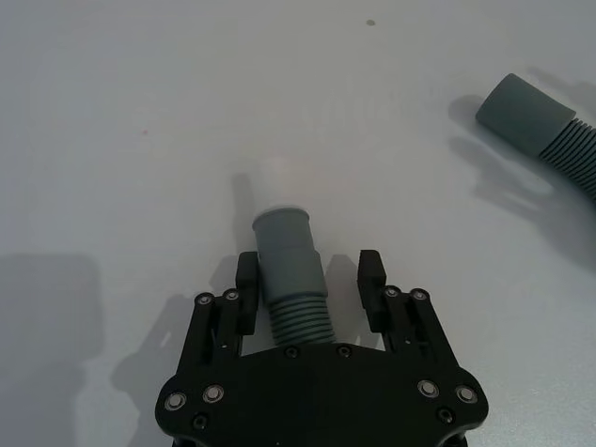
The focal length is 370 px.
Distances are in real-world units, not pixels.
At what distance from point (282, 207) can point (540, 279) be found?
13.6 centimetres

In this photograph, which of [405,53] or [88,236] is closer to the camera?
[88,236]

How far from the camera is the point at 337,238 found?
182 millimetres

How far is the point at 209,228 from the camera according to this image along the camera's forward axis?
0.569 ft

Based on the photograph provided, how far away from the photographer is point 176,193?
178 mm

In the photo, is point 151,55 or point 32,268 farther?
point 151,55

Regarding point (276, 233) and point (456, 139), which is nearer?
point (276, 233)

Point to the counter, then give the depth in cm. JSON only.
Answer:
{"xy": [110, 111], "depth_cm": 19.0}

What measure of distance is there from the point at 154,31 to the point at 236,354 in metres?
0.190

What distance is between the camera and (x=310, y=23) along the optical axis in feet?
0.762

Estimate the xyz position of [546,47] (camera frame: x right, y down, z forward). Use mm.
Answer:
(175, -124, 258)

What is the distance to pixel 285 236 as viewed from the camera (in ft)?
0.527

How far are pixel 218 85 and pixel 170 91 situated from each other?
0.026 metres

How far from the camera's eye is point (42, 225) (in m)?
0.164

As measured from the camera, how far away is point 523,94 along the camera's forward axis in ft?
0.636

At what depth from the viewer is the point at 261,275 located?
0.526ft

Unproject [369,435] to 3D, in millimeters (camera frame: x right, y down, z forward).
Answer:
(19, 56, 96)

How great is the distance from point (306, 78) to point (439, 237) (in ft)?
0.381
